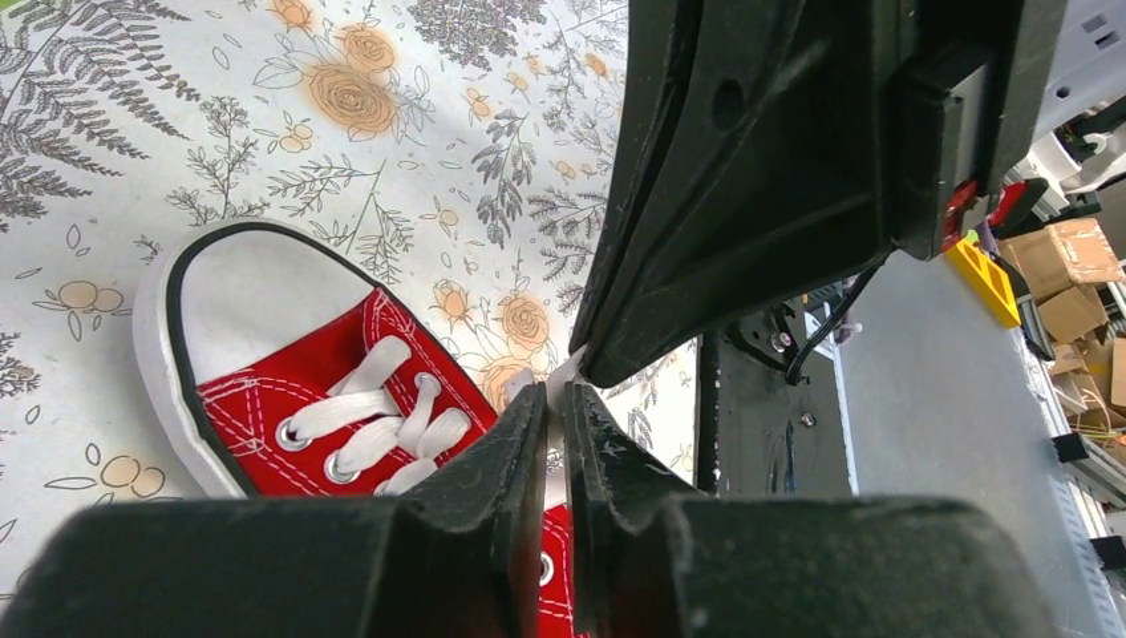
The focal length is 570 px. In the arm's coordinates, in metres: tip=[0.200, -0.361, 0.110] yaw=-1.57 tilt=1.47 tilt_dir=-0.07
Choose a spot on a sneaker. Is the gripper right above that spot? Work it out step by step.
Sneaker: at (318, 402)
Going straight down, the gripper lands at: (557, 396)
Error right in the picture ≈ -0.051 m
Error up in the picture ≈ 0.006 m
Picture right, in the arm's axes = (cos(yaw), sin(yaw)) = (cos(-1.57), sin(-1.57)) = (0.001, -1.000)
Picture up, in the arm's axes = (-sin(yaw), cos(yaw)) = (1.000, 0.001)
Move = error right × picture right + error up × picture up = -0.051 × (0.001, -1.000) + 0.006 × (1.000, 0.001) = (0.006, 0.051) m
New position = tip + move = (0.200, -0.361) + (0.006, 0.051) = (0.206, -0.310) m
Distance to move = √(0.006² + 0.051²) = 0.051 m
Lined up (within 0.02 m)? 0.051 ≥ 0.02, so no
